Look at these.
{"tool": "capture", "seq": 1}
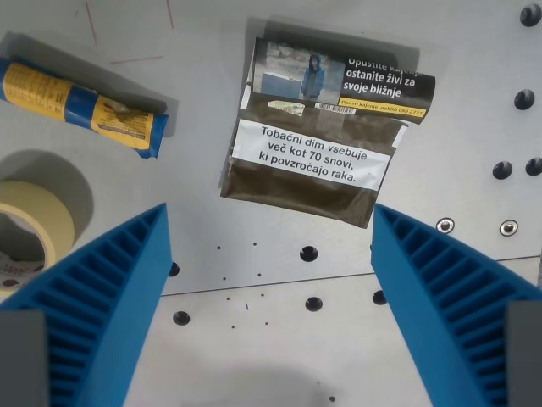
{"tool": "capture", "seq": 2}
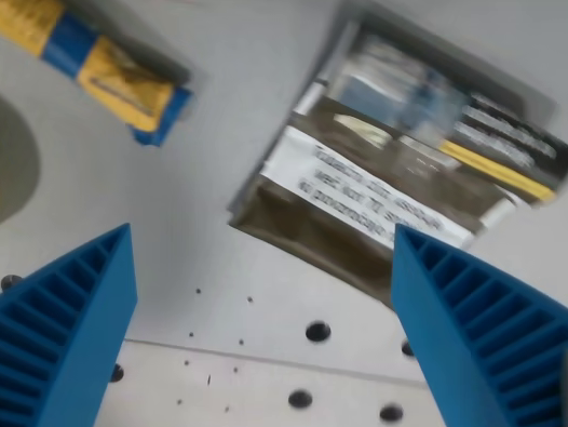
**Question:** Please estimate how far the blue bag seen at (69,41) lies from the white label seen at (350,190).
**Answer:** 18.4cm

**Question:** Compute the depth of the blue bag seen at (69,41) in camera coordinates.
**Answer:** 34.3cm

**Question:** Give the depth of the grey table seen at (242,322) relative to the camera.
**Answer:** 45.4cm

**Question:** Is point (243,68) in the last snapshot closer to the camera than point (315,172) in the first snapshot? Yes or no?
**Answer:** Yes

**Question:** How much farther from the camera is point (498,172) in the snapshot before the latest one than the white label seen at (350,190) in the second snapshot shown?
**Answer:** 6.6cm

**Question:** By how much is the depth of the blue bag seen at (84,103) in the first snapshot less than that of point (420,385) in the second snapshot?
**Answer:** 6.6cm

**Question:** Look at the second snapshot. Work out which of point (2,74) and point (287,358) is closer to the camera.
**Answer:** Point (2,74)

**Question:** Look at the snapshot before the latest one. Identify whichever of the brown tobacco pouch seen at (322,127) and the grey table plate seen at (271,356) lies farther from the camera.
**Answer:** The grey table plate

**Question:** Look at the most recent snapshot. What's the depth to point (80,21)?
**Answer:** 35.0cm

